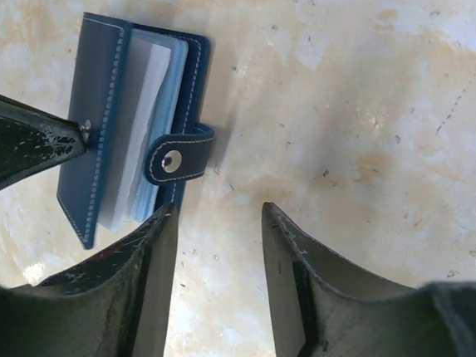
* **the card holder at (x=166, y=157) observed depth (cm):** 14.5
* **the card holder at (x=166, y=157) aperture needed (cm):** 5.6
* **real length of the card holder at (x=166, y=157) (cm):** 9.2
